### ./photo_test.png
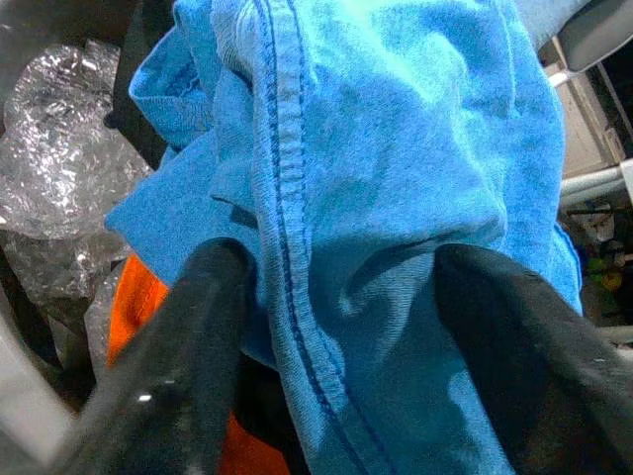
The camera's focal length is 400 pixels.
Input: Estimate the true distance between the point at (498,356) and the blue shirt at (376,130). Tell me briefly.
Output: About 0.053 m, straight-line.
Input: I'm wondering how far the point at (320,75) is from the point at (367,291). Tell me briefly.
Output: About 0.050 m, straight-line.
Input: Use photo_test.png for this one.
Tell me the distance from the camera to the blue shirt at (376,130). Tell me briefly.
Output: Around 0.092 m.
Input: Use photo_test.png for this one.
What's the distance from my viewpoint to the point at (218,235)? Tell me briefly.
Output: 0.109 m.
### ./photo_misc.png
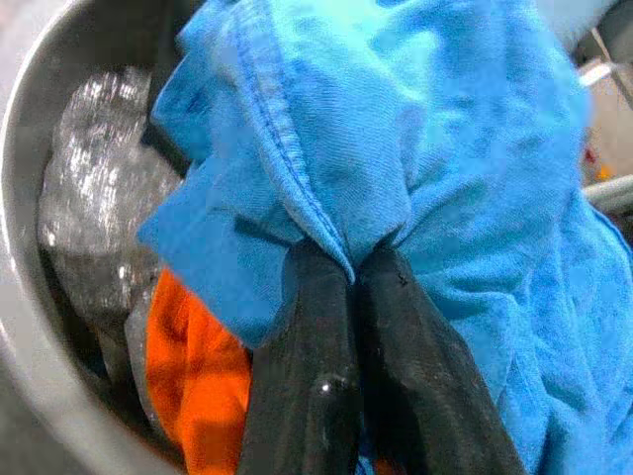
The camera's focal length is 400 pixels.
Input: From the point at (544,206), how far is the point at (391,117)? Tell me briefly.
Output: 0.053 m
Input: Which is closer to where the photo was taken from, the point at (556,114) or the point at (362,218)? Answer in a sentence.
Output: I'd say the point at (362,218).
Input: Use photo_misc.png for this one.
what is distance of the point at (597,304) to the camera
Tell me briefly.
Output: Around 0.146 m.
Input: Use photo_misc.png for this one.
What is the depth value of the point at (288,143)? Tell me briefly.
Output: Looks like 0.083 m.
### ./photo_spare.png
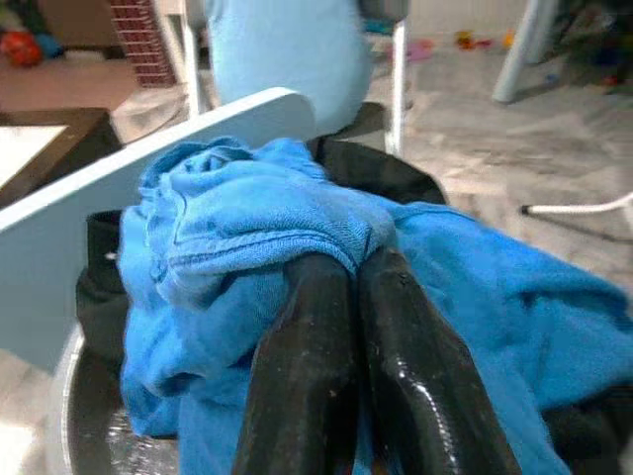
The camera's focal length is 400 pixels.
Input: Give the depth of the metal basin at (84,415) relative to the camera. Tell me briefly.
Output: 0.268 m.
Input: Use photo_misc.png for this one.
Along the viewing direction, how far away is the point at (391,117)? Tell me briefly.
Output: Close to 0.090 m.
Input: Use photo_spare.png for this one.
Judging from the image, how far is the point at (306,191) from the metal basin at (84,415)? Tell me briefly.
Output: Approximately 0.263 m.
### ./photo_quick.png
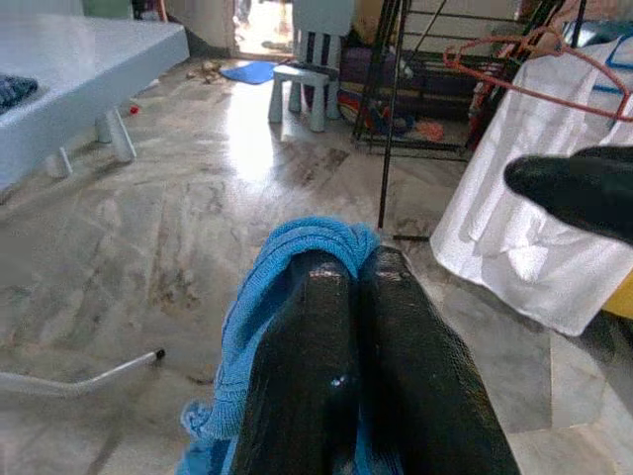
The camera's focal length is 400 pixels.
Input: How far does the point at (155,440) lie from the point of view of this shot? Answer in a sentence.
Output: The camera is 0.828 m from the point at (155,440).
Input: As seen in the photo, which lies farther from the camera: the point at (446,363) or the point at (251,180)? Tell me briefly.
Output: The point at (251,180), by depth.
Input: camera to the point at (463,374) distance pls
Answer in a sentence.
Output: It's 0.060 m away.
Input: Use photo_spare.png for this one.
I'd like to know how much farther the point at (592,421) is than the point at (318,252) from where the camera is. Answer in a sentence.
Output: The point at (592,421) sits 0.084 m further back.
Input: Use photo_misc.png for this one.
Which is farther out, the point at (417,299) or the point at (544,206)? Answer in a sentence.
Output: The point at (544,206) is deeper.
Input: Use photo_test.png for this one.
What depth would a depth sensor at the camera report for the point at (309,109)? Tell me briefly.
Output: 0.087 m, roughly.
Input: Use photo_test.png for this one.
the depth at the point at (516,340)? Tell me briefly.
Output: 0.068 m, roughly.
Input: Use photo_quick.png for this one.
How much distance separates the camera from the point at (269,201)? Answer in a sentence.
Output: I'd say 1.549 m.
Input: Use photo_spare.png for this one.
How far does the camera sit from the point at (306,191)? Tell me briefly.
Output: Around 0.100 m.
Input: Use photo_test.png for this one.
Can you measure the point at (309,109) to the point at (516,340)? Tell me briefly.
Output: Straight line: 0.060 m.
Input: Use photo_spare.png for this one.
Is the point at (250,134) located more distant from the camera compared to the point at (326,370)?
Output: Yes
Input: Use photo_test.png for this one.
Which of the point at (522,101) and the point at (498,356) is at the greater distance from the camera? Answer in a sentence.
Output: The more distant is the point at (522,101).
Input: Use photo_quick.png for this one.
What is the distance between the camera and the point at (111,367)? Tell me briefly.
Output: About 0.933 m from the camera.
